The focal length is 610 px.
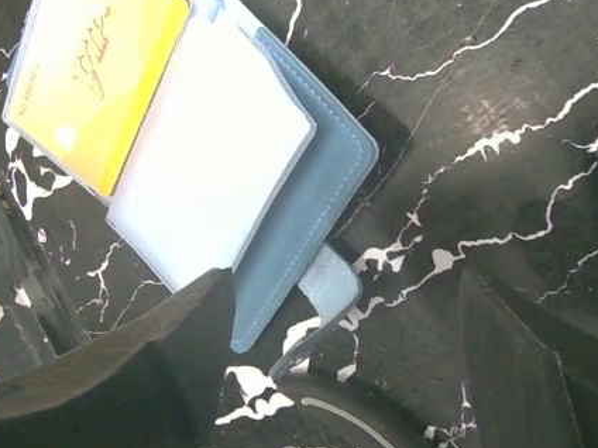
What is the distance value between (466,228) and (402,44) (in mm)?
56

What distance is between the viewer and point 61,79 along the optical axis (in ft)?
0.754

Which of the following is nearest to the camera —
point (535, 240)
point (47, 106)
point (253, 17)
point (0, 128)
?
point (535, 240)

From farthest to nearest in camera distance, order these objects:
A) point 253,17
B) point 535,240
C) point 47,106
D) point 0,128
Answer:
1. point 0,128
2. point 47,106
3. point 253,17
4. point 535,240

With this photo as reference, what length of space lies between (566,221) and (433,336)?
5.6cm

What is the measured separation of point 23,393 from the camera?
0.254 ft

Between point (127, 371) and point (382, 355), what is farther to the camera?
point (382, 355)

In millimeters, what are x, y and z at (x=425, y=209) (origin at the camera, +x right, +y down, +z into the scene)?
(38, -4, 181)

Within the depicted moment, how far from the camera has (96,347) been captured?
9.9cm

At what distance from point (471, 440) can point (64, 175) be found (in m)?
0.198

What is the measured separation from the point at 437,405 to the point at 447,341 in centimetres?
2.3

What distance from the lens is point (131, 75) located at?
21.5 centimetres

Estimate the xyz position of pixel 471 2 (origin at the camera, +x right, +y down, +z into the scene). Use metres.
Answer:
(0.047, -0.060, 0.159)

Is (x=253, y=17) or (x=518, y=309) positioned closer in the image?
(x=518, y=309)

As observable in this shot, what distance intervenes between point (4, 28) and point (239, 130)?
0.496 feet

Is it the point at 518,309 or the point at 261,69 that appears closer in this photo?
the point at 518,309

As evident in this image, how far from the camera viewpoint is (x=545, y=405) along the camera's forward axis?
0.080m

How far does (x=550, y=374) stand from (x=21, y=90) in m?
0.225

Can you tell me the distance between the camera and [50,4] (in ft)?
0.722

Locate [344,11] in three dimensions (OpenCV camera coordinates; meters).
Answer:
(0.014, -0.064, 0.181)

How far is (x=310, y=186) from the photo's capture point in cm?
17.7

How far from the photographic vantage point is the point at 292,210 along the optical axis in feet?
0.600

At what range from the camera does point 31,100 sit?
24.0 cm
